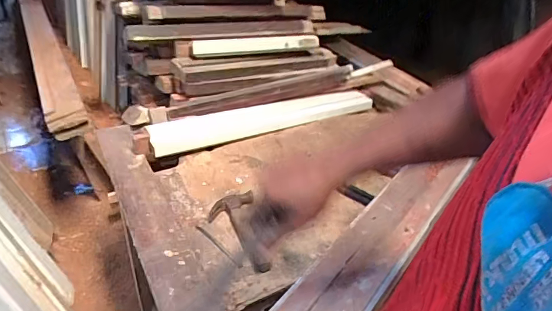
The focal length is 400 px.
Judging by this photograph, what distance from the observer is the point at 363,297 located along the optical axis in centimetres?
66.1

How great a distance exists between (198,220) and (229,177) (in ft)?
0.584

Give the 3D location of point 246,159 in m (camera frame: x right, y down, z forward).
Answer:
(-0.086, 0.011, 1.166)

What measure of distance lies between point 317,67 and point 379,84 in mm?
257

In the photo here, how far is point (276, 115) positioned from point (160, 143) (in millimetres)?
402

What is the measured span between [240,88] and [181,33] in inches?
10.80

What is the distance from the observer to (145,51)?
1512 mm

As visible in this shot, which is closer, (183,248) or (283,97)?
(183,248)

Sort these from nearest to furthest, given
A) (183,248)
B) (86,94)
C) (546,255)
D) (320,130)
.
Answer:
(546,255) < (183,248) < (320,130) < (86,94)

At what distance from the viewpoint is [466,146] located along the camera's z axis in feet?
1.579

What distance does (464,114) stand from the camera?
18.03 inches

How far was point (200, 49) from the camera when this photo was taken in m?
1.404

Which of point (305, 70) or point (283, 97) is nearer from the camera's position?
point (283, 97)

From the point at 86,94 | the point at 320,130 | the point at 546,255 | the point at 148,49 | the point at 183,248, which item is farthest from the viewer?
the point at 86,94

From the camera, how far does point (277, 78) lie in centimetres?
148.3

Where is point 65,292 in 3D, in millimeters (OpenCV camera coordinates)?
(-760, 497, 1458)

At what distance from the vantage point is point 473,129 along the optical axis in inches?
18.52

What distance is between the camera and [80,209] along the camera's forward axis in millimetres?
2020

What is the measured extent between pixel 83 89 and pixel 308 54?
4.260 ft

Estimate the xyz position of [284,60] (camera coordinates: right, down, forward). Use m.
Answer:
(0.033, -0.367, 1.561)

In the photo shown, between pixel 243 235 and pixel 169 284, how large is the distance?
7.63 inches

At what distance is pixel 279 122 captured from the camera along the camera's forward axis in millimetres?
1323
